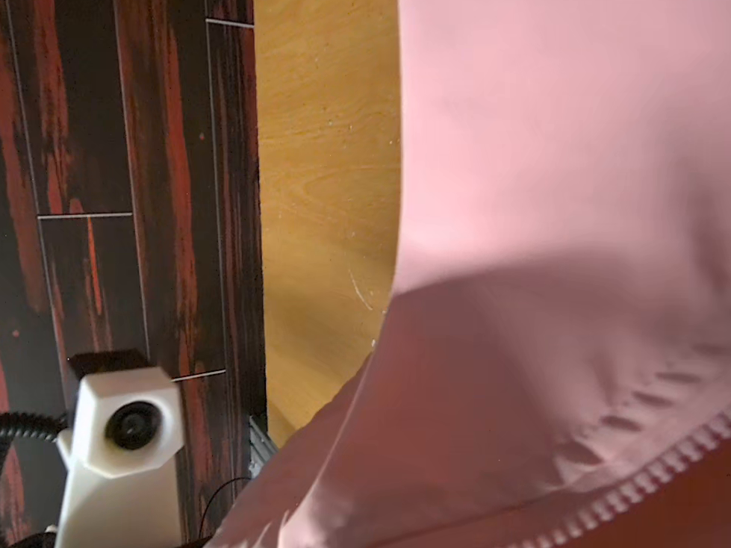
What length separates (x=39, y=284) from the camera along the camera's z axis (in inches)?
23.57

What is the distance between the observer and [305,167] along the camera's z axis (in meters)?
0.535

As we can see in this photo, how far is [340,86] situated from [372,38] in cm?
5.7

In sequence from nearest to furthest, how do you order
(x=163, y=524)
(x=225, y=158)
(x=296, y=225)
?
(x=163, y=524), (x=296, y=225), (x=225, y=158)

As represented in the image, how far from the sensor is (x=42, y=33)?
57.2 centimetres

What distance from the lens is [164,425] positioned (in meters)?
0.178

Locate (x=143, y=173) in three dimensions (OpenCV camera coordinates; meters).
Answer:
(-0.293, -0.122, 0.649)

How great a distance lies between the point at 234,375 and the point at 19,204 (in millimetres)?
360

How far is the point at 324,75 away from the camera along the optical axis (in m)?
0.485

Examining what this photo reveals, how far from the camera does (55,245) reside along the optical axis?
60.4cm

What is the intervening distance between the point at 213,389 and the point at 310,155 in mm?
398

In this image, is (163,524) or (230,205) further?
(230,205)

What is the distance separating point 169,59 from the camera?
0.650m

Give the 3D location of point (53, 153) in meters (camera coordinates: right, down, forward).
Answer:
(-0.381, -0.136, 0.591)

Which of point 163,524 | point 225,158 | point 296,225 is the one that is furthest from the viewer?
point 225,158

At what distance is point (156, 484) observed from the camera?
17.9 centimetres

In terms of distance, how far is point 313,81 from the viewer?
504 millimetres

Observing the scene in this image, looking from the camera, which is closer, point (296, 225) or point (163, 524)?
point (163, 524)

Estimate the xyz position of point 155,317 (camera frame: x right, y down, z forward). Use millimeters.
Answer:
(-297, 59, 681)

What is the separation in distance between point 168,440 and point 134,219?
1.780ft

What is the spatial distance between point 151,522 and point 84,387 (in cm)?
5.9

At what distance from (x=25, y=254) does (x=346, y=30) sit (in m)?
0.459
